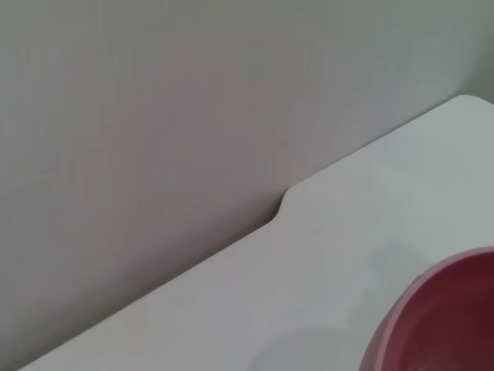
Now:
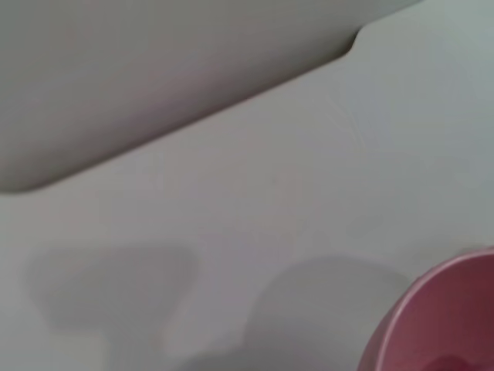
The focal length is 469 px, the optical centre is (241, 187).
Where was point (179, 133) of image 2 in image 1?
[90, 333]
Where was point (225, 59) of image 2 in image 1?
[139, 247]
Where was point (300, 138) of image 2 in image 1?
[226, 322]
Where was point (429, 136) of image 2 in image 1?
[364, 302]
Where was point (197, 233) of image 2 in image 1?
out of view
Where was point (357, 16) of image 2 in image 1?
[278, 185]
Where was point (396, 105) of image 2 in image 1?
[326, 271]
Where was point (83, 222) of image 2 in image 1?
out of view
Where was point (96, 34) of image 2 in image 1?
out of view
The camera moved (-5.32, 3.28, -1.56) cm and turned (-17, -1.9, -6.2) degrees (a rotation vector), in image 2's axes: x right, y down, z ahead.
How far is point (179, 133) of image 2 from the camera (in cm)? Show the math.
Same point in image 1: (90, 333)
Lens distortion: small
Corrected for the turn = (90, 333) rotated by (17, 1.9, 6.2) degrees = (106, 174)
Disparity in x = 106 - 179 = -73 px
Pixels from centre = 106 - 241 = -135 px
Depth = (focal length * move right - pixels from centre * move ahead) / disparity = (469 * (-5.32) - (-135) * (-1.56)) / (-73) = (-2495.08 - 210.6) / (-73) = -2705.68 / (-73) = 37.1 cm
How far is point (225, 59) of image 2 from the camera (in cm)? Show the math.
Same point in image 1: (139, 247)
Lens distortion: small
Corrected for the turn = (139, 247) rotated by (17, 1.9, 6.2) degrees = (156, 96)
Disparity in x = 156 - 225 = -69 px
Pixels from centre = 156 - 241 = -85 px
Depth = (focal length * move right - pixels from centre * move ahead) / disparity = (469 * (-5.32) - (-85) * (-1.56)) / (-69) = (-2495.08 - 132.6) / (-69) = -2627.68 / (-69) = 38.1 cm
